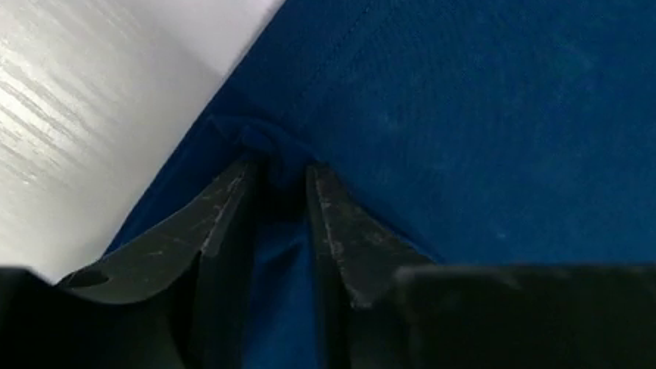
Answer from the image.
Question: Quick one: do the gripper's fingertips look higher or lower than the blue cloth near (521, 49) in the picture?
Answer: Lower.

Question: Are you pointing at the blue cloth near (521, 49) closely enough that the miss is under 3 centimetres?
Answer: Nope.

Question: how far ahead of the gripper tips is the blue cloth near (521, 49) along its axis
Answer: 3.1 centimetres.

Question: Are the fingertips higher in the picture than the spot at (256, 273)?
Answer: Yep.

